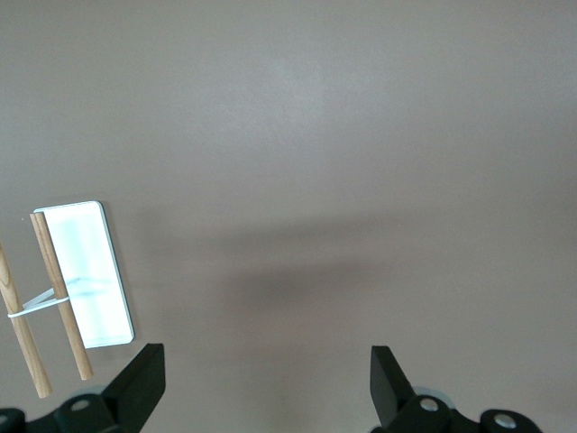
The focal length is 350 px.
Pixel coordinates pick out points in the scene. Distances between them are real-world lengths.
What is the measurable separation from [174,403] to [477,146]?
662 mm

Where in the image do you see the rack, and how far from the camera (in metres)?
(62, 287), 0.469 metres

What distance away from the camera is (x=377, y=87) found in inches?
19.61

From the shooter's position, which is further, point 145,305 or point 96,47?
point 145,305

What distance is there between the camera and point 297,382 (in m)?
0.607

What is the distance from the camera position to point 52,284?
1.527ft

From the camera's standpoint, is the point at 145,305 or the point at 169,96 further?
the point at 145,305

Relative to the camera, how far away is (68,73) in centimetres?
50.0

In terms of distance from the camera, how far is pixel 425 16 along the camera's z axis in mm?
476

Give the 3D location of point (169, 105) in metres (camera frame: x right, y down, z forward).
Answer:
(-0.178, -0.168, 0.508)

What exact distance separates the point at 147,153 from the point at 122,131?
48mm

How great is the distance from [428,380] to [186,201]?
0.508m

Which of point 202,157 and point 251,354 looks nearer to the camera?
point 202,157

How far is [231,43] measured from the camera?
48.8 centimetres

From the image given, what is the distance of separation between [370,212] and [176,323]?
36.9cm

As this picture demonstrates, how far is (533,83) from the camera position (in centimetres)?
49.3

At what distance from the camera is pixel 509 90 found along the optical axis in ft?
1.627

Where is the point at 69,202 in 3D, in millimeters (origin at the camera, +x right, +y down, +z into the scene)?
(-346, -28, 542)
